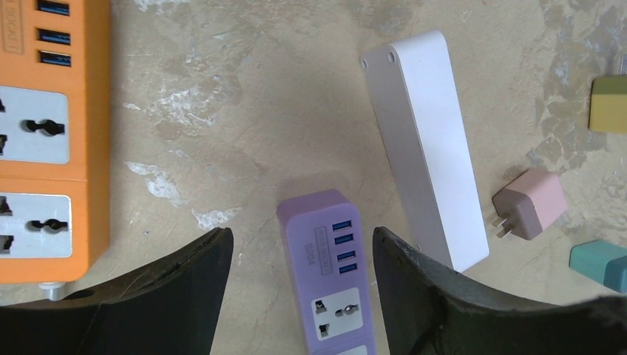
In the camera image, is it false that the purple power strip isn't on the universal socket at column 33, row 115's right?
(A) yes
(B) no
A
Is the list [the purple power strip, the universal socket] already sorted by image x from largest to smallest, with x growing rightward?
(A) yes
(B) no
A
Swinging the camera left or right: which one points it more at the plug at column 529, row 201?
(A) right
(B) left
A
Relative to the plug, does the universal socket belong to the foreground or the background of the shot?
(A) the background
(B) the foreground
B
To move the plug toward the middle of the image, do I slide it right or left?
(A) right
(B) left
B
In a depth map from this camera where larger values mean farther, would the plug have a larger value than the universal socket?
(A) no
(B) yes
B
